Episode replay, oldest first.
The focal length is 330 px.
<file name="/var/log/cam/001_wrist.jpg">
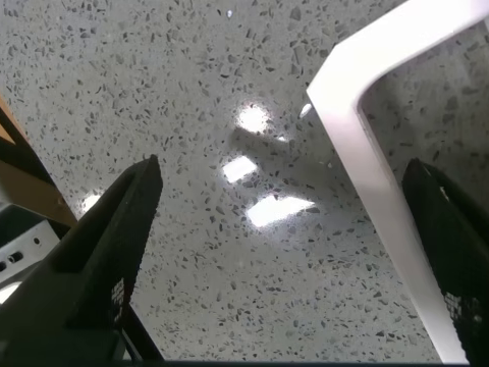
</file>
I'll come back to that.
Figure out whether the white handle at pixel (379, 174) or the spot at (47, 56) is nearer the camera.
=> The white handle at pixel (379, 174)
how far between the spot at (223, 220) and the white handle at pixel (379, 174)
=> ~3.5 inches
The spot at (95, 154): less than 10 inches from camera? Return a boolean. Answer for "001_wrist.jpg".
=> True
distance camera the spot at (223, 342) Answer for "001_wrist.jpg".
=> ~7.7 inches
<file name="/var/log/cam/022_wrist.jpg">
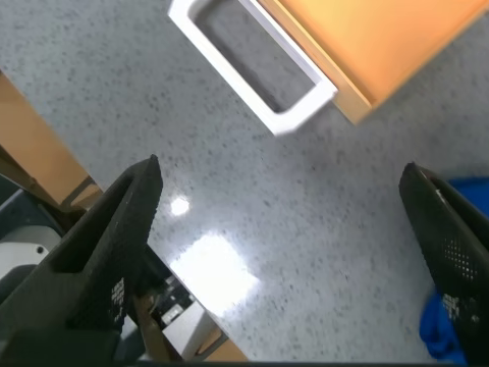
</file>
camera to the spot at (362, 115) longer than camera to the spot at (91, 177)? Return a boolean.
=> False
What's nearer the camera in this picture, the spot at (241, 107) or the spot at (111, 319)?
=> The spot at (111, 319)
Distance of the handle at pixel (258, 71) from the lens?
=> ~11.7 inches
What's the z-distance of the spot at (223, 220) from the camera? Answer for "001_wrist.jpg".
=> ~6.8 inches
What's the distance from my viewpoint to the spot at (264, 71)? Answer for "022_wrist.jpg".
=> ~11.7 inches
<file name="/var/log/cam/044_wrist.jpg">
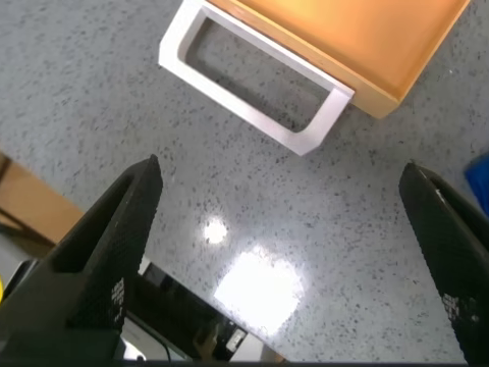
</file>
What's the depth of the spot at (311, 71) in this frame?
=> ~9.0 inches
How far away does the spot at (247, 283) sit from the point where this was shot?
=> ~11.3 inches
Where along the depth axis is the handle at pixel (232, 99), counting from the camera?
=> ~9.8 inches
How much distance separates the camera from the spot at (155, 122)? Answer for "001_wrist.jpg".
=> ~6.7 inches
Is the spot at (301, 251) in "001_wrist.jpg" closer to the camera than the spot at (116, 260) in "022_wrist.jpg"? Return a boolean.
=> False
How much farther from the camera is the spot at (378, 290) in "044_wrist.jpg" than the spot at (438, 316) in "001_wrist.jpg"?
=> 6.1 inches
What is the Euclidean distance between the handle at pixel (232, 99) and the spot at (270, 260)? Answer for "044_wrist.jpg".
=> ~5.4 inches
